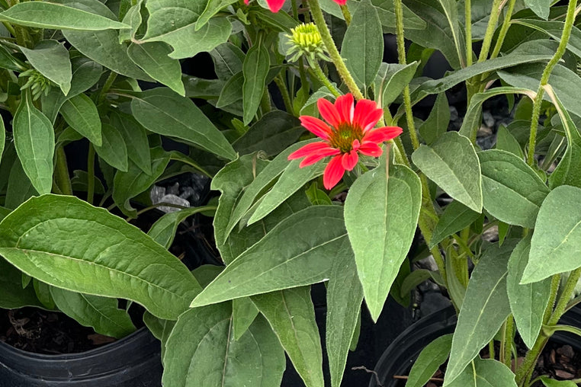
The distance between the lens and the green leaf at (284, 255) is 896 millimetres.
